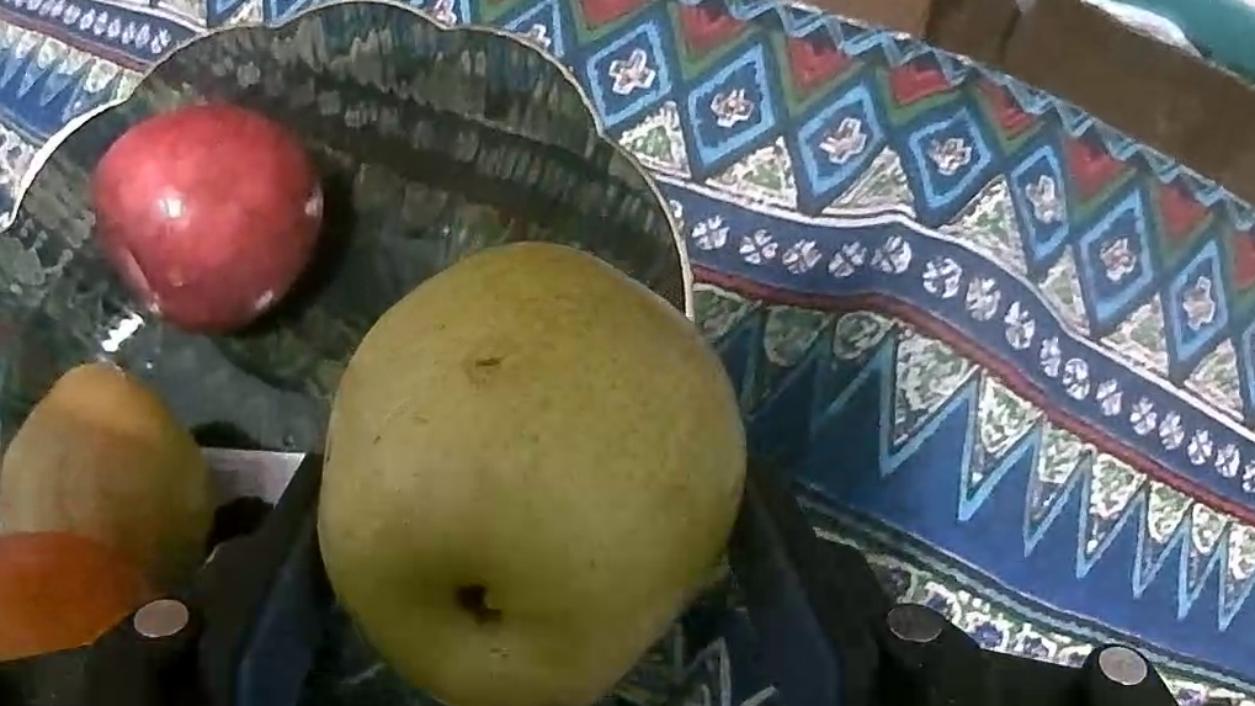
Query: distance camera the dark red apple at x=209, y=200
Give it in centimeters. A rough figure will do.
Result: Approximately 19 cm
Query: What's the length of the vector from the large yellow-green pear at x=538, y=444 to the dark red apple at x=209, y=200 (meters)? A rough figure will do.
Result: Approximately 0.15 m
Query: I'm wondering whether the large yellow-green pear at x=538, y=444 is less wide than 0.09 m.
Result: Yes
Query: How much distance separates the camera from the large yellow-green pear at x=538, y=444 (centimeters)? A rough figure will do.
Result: Approximately 8 cm
